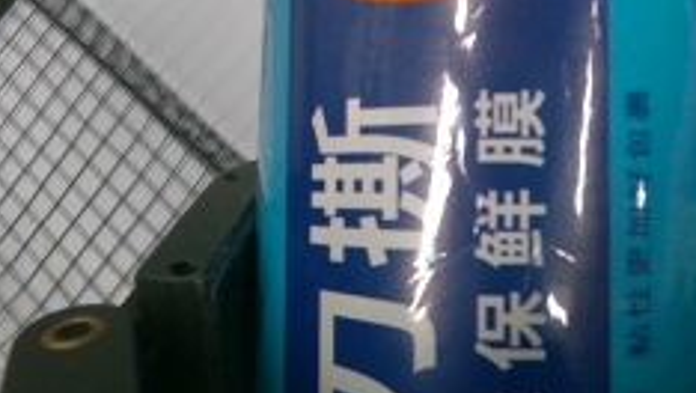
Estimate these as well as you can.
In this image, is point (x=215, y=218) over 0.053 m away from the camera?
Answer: yes
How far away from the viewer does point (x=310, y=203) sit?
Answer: 6.7 cm
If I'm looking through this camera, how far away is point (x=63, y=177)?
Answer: 32.0 cm
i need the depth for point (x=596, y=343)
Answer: 5.7 cm
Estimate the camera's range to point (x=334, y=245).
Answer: 6.5 cm
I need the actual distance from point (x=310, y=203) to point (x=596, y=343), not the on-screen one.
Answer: 3.1 cm
